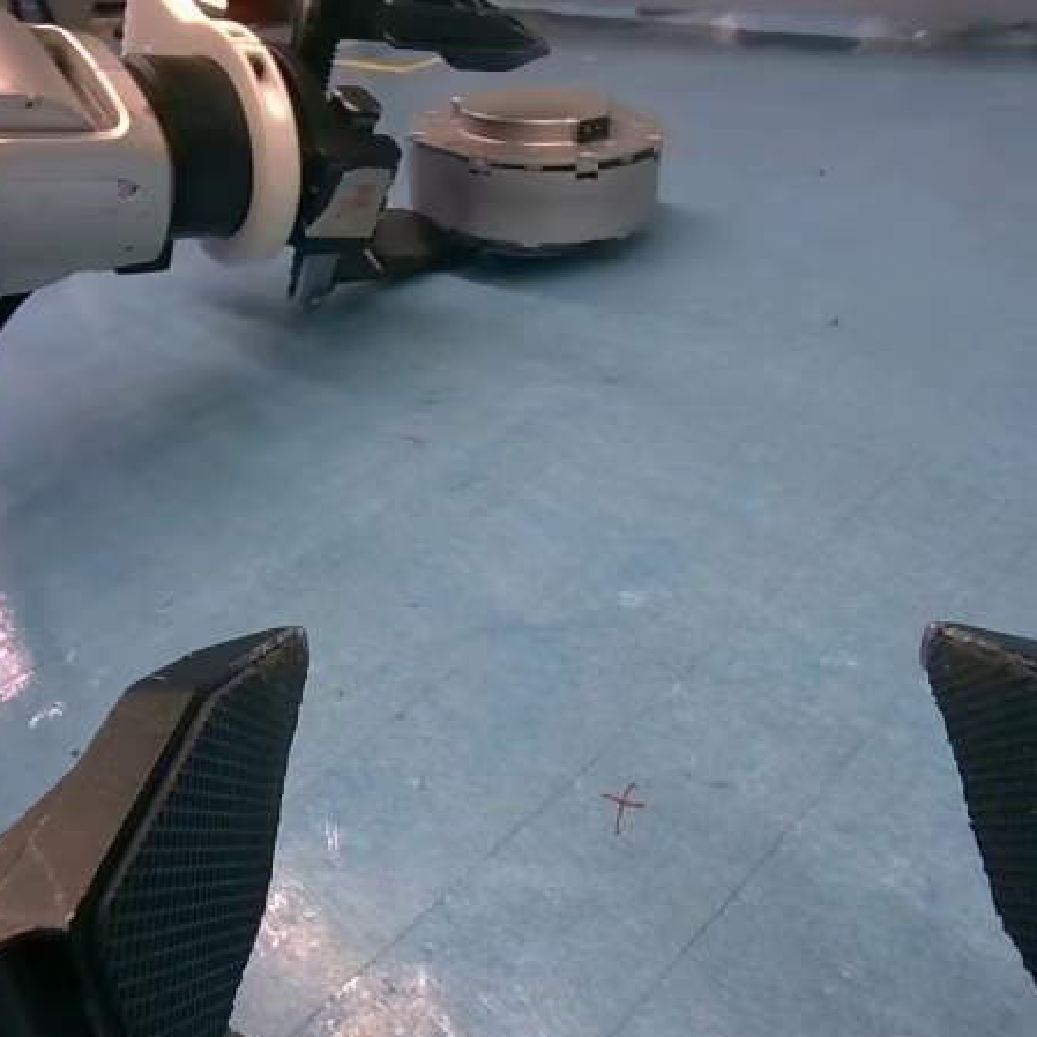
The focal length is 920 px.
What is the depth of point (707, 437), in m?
0.24
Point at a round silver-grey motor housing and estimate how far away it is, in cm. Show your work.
Position in the image: (520, 172)
Edges: (412, 170), (659, 170)
Size in pixels = 659 - 412 = 247 px
Actual size ≈ 9.3 cm
Distance from the camera = focal length * actual size / size in pixels = 920 * 9.3 / 247 = 34.6 cm
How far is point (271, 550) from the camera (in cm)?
22.5
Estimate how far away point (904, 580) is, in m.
0.19
